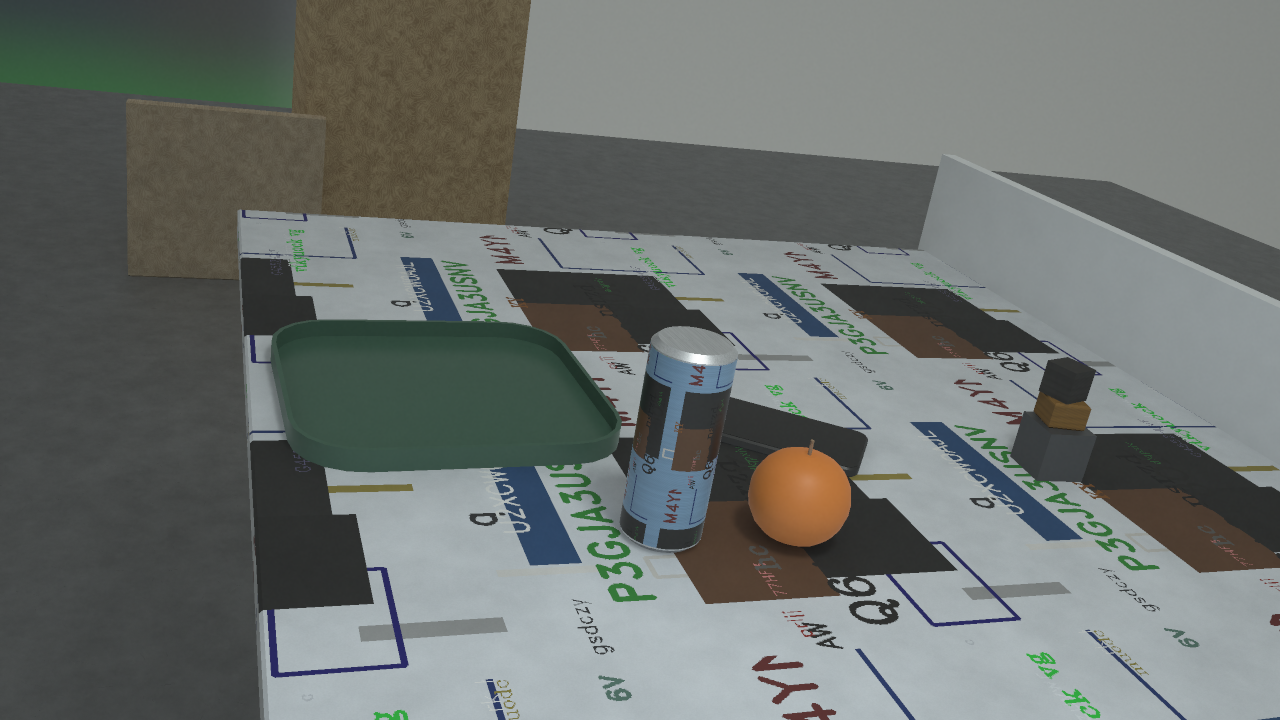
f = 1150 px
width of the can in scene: 0.05 m
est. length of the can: 0.14 m
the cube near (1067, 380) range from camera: 0.89 m
